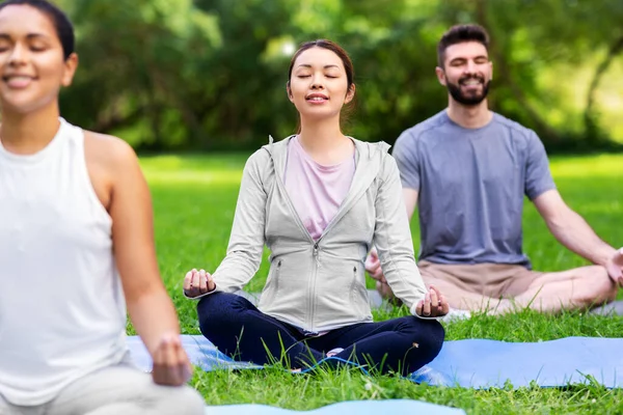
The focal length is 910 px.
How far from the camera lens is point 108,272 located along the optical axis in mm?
2246

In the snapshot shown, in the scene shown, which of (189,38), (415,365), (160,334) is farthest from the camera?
(189,38)

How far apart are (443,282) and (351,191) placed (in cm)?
142

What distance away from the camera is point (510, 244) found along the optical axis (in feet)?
16.5

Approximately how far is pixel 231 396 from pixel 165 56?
1978 cm

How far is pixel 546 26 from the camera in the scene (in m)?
23.0

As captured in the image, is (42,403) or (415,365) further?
(415,365)

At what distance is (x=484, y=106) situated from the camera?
5.07 metres

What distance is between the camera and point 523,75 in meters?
26.4

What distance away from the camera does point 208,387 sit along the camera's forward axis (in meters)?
3.18

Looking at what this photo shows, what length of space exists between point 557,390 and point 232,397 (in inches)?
46.9

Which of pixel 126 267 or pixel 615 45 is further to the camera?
pixel 615 45

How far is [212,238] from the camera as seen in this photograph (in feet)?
25.3

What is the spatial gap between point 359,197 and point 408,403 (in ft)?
3.17

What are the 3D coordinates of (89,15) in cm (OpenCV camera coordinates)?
(-516, -448, 2116)

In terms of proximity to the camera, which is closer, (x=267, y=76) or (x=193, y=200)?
(x=193, y=200)

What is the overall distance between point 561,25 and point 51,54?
2201 cm

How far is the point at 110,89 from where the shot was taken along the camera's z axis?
24.9 metres

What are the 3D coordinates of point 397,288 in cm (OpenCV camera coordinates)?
(33, 31, 349)

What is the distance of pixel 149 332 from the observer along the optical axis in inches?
86.7

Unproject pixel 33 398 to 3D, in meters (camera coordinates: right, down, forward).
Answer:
(-0.67, 0.46, 2.19)

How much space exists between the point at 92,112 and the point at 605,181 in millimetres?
16704

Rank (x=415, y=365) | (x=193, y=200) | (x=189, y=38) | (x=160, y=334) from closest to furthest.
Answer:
(x=160, y=334), (x=415, y=365), (x=193, y=200), (x=189, y=38)
